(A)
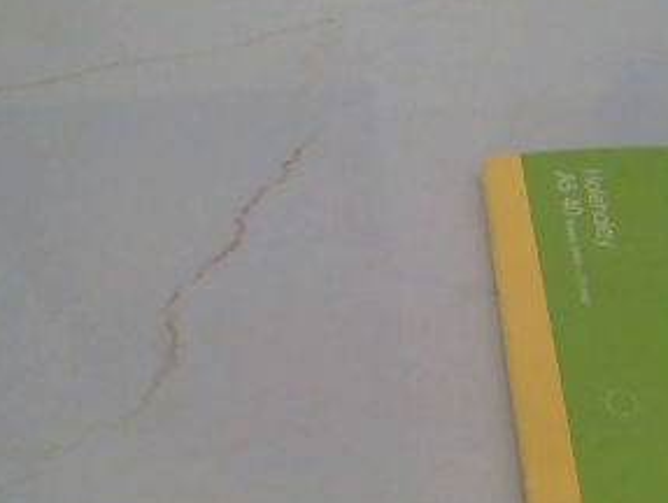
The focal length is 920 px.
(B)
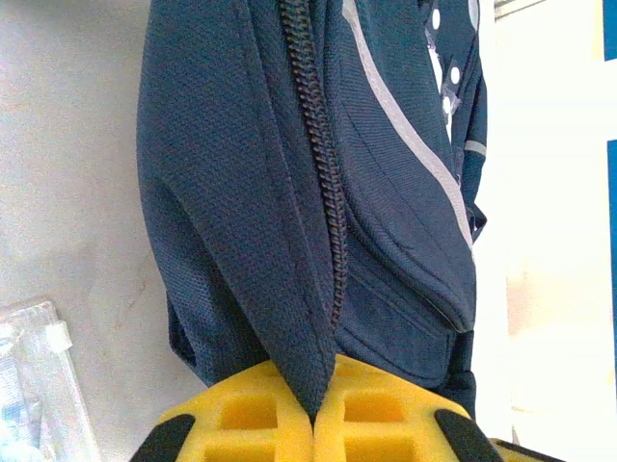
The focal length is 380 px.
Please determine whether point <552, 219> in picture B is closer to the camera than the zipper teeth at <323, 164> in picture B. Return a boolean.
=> false
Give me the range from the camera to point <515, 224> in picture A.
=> 22.3 cm
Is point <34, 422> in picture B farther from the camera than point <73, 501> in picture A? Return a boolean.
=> false
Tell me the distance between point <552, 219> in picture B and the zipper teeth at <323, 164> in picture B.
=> 62.6 cm
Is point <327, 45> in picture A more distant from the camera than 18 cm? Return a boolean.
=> true
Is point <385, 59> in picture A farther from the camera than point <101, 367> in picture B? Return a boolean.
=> true
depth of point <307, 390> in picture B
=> 6.9 cm
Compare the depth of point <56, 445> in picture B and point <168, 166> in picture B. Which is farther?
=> point <56, 445> in picture B
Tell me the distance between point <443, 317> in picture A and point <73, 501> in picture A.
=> 8.9 cm
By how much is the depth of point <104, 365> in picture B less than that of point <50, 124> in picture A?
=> 13.0 cm
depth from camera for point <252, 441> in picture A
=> 19.0 cm
